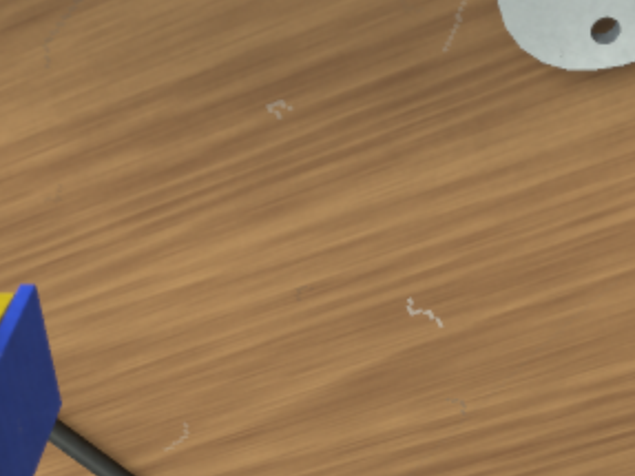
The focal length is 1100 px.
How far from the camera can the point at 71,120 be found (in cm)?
16.1

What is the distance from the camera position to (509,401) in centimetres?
18.8

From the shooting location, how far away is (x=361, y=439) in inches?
7.65

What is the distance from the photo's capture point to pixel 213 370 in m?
0.187

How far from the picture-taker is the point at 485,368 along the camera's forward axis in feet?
0.602

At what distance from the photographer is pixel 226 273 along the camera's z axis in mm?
175

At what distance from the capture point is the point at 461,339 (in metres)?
0.180
